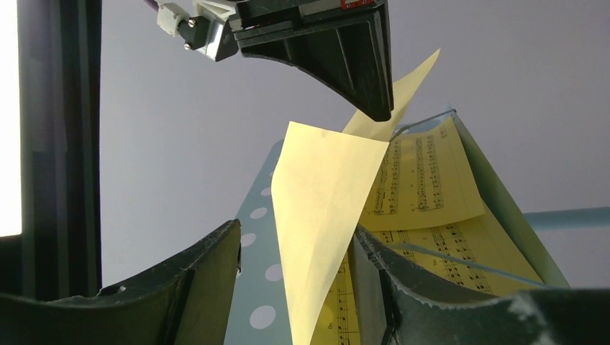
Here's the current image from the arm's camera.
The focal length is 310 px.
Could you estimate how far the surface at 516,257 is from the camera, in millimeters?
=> It's 210 mm away.
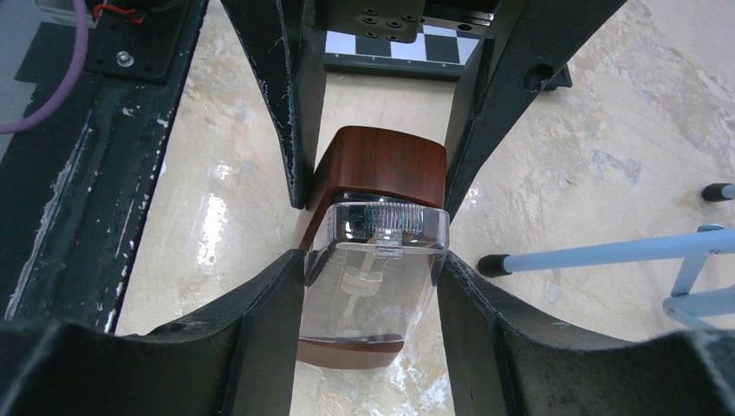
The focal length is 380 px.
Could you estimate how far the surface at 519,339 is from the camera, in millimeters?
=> It's 67 mm away.
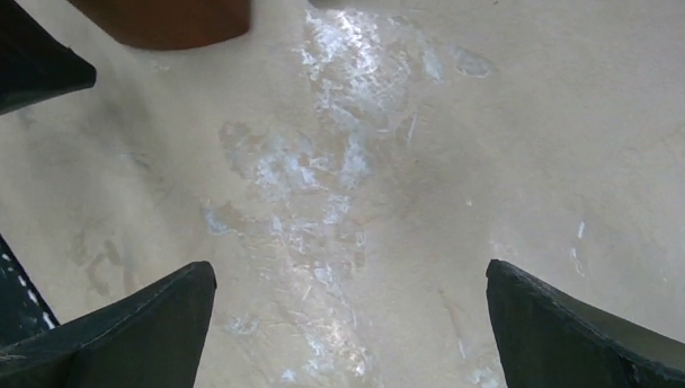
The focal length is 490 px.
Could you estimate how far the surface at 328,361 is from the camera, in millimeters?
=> It's 310 mm away.
